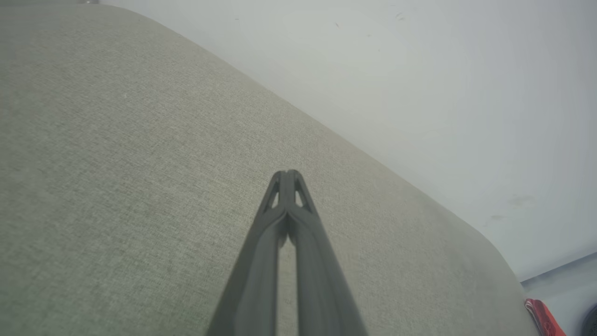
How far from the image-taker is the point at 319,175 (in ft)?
1.05

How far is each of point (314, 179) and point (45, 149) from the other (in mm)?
255

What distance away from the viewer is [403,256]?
302 mm

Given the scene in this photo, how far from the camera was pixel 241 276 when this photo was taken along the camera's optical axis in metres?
0.06

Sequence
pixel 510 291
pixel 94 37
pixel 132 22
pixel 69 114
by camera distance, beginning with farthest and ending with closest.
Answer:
pixel 510 291 → pixel 132 22 → pixel 94 37 → pixel 69 114

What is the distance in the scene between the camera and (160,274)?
6.00 inches

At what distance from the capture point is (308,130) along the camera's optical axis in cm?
40.2

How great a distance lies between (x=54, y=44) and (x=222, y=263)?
0.30 m

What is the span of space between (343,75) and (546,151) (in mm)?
635

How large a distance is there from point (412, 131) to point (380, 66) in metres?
0.21

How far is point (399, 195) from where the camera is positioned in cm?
42.3

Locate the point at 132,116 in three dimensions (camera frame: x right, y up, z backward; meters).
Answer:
(-0.163, 0.042, -0.217)

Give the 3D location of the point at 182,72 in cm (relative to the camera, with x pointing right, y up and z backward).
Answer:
(-16.4, 12.3, -31.6)

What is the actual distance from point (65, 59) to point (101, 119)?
0.323ft

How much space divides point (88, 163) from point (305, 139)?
0.886 feet

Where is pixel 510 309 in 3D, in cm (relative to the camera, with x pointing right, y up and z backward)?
(37.5, -26.6, -38.4)

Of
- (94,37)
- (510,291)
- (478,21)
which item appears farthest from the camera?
(478,21)

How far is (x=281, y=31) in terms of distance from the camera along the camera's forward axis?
556mm

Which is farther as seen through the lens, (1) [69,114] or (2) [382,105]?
(2) [382,105]

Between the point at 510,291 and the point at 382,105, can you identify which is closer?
the point at 510,291

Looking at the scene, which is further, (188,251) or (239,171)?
(239,171)

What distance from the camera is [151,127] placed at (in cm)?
22.1

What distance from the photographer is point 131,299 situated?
0.450ft
